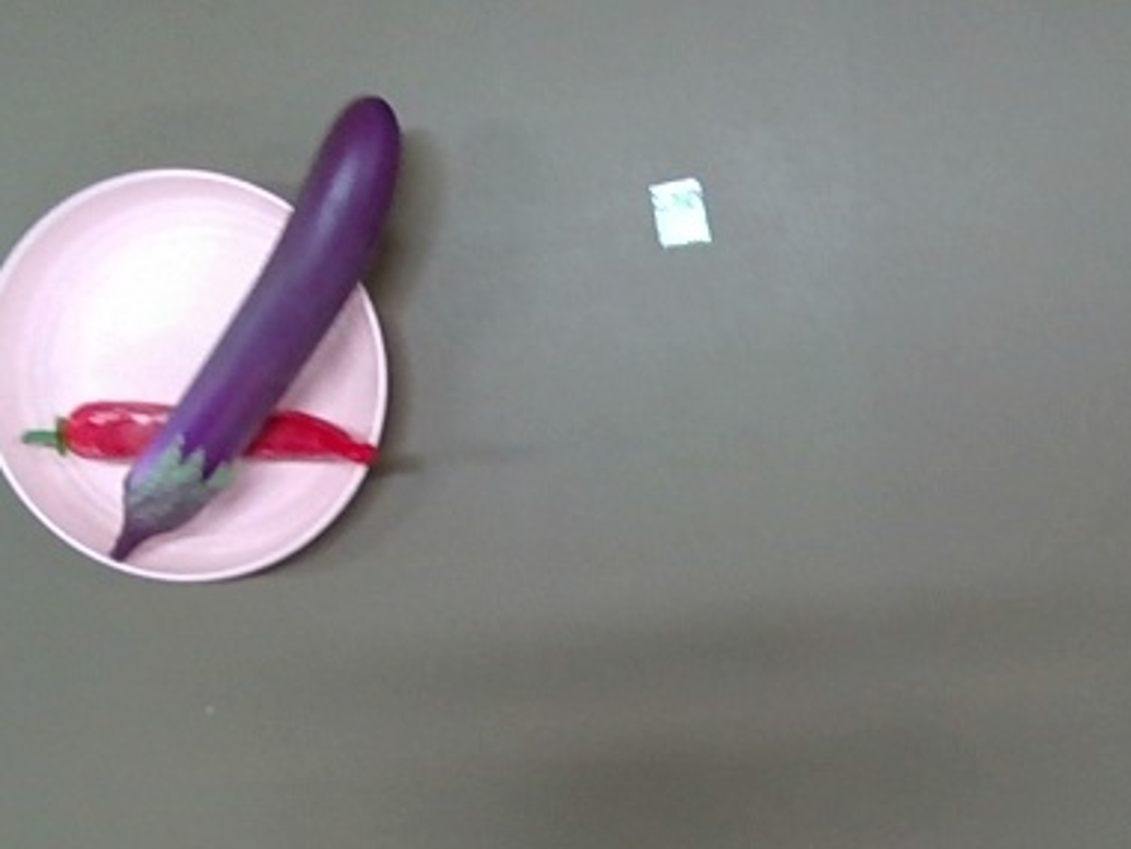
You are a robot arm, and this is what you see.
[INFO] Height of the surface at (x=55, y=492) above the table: 0.7 in
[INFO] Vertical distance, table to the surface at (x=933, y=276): 0.0 in
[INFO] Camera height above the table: 22.7 in
